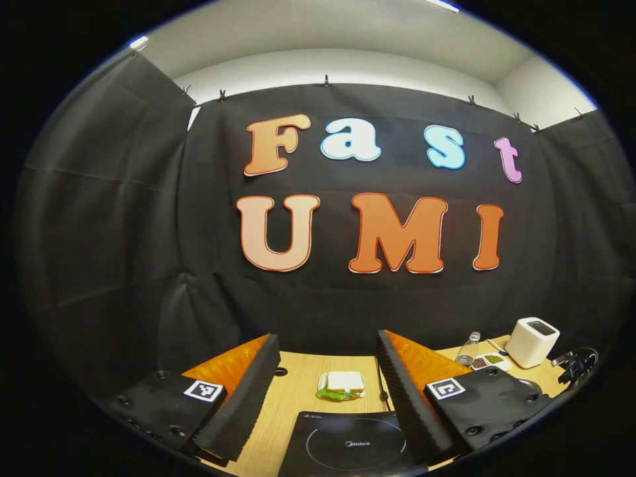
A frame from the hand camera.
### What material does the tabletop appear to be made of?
Wood

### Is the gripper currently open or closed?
Open

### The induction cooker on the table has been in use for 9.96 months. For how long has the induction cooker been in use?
The induction cooker has been in use for 9.96 months.

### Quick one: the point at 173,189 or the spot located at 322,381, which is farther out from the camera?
The point at 173,189.

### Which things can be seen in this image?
Gripper fingers, colourful letters, black curtain, table, induction cooker, sandwich-like item, clear container, white device

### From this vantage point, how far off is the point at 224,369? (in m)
0.085 meters.

